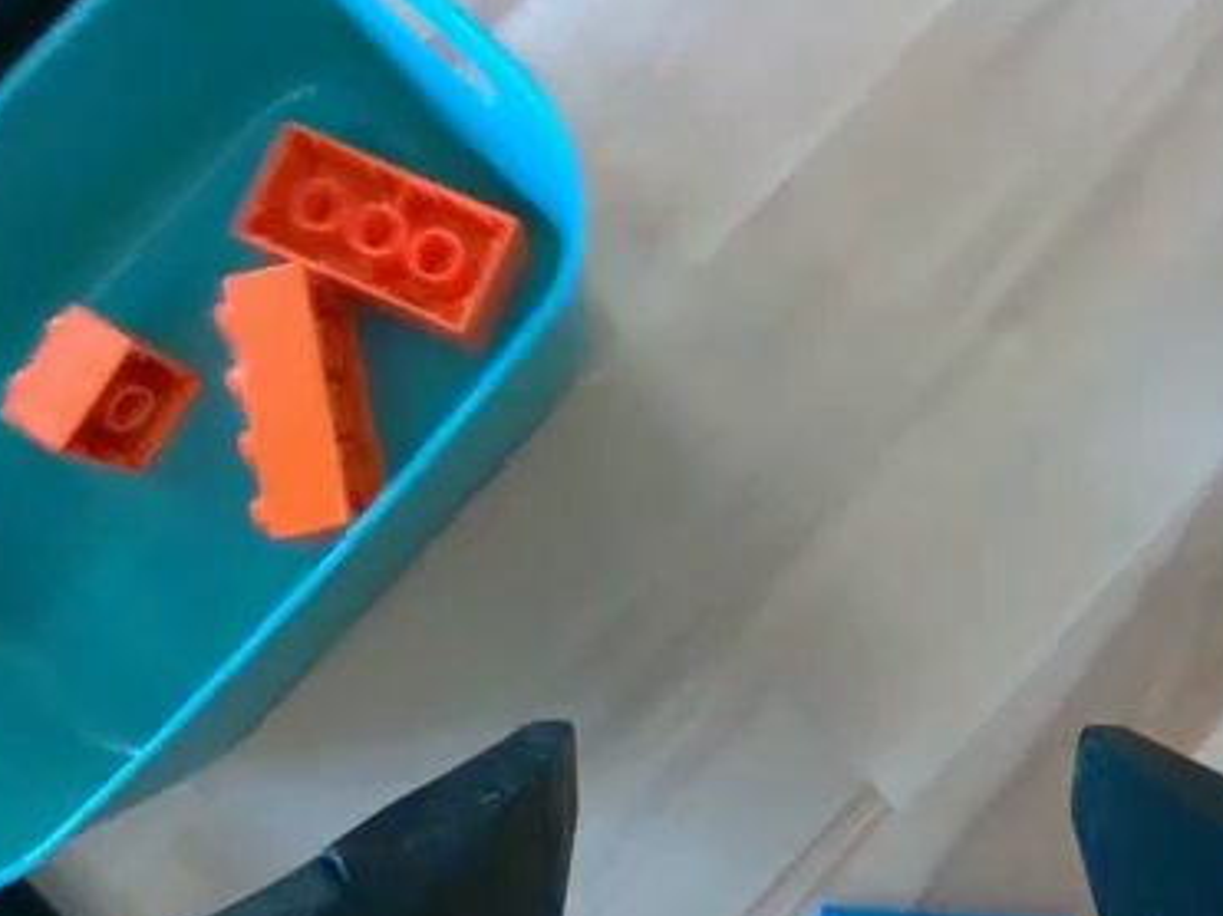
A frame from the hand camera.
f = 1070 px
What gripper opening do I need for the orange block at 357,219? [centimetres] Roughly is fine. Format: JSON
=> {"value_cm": 3}
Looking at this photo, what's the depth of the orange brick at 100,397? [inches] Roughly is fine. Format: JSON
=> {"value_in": 10}
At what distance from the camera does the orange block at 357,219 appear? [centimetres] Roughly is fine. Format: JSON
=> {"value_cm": 27}
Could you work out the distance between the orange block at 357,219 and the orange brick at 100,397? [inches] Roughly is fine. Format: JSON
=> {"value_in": 3}
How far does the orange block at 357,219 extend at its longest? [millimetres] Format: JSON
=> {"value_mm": 69}
